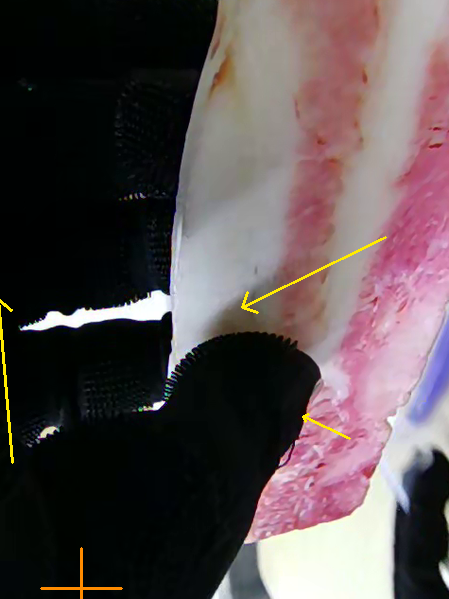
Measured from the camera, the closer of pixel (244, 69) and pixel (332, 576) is pixel (244, 69).
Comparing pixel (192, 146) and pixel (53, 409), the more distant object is pixel (53, 409).
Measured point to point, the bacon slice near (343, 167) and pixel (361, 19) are 24 millimetres apart.
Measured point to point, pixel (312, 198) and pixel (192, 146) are 24 millimetres apart.
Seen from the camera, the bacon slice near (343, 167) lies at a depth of 95 millimetres.
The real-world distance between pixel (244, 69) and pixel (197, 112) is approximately 11 millimetres.
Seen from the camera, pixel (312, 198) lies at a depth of 98 millimetres.
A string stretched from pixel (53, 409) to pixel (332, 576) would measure 560 millimetres.
